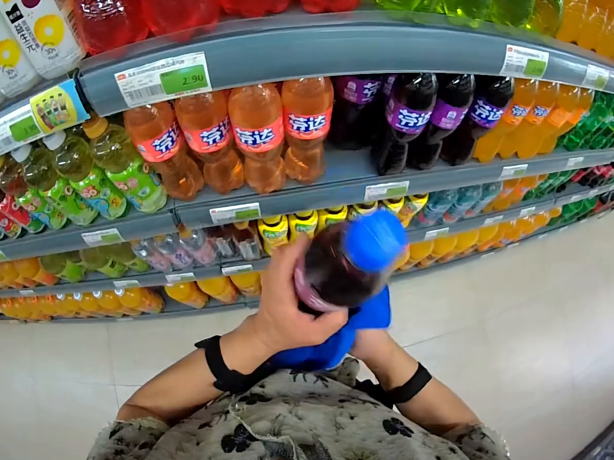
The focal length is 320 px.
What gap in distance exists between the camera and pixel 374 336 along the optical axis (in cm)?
35.6

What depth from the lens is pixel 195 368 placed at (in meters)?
0.336

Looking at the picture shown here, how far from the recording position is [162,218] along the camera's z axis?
481 millimetres

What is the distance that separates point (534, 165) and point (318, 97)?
54.5cm

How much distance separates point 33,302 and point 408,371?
4.174 ft

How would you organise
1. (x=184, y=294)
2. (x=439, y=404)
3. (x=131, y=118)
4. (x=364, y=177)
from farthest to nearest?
(x=184, y=294) > (x=364, y=177) > (x=439, y=404) > (x=131, y=118)

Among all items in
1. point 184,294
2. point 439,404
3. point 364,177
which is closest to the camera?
point 439,404

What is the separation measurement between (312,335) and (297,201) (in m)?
0.420

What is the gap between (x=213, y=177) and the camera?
1.534 feet

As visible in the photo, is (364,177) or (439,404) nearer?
(439,404)

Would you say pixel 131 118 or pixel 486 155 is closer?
pixel 131 118

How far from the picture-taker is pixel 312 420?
0.262 m

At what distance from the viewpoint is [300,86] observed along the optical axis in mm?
330

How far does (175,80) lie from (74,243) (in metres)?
0.449

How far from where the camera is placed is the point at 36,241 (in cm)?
48.4

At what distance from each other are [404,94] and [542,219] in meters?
1.140

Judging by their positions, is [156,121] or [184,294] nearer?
[156,121]

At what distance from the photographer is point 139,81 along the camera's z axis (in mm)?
221

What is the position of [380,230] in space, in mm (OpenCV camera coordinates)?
(38, 0, 161)

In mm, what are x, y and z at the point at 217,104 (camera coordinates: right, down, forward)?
(-102, -143, 334)

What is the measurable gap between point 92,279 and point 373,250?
91.7 cm

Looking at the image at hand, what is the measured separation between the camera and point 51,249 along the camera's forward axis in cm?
50.7

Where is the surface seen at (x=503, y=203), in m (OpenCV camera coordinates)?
(0.602, -0.071, 0.838)
